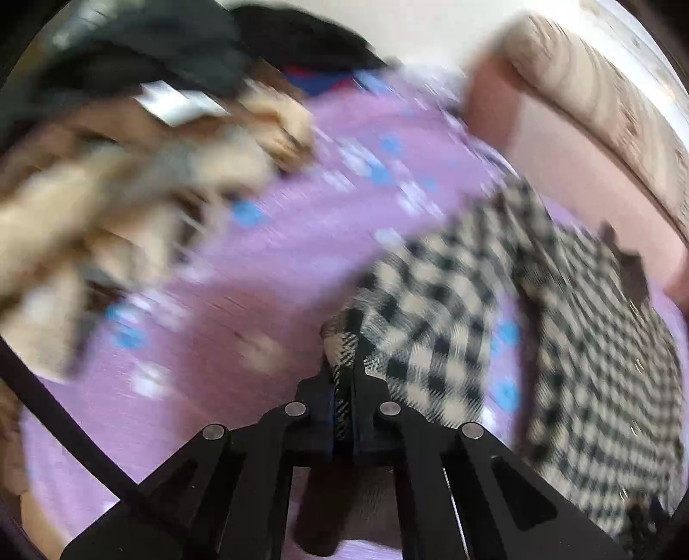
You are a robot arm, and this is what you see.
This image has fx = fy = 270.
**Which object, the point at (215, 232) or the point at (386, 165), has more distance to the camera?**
The point at (386, 165)

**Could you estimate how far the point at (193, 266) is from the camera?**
About 19.1 cm

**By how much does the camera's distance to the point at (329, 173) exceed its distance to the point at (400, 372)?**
About 13.9 cm

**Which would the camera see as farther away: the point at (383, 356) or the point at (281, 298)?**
The point at (281, 298)

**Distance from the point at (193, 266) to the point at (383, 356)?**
About 16.1 cm

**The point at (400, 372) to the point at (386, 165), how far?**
About 25.2 cm

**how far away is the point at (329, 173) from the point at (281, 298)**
About 16.1 cm

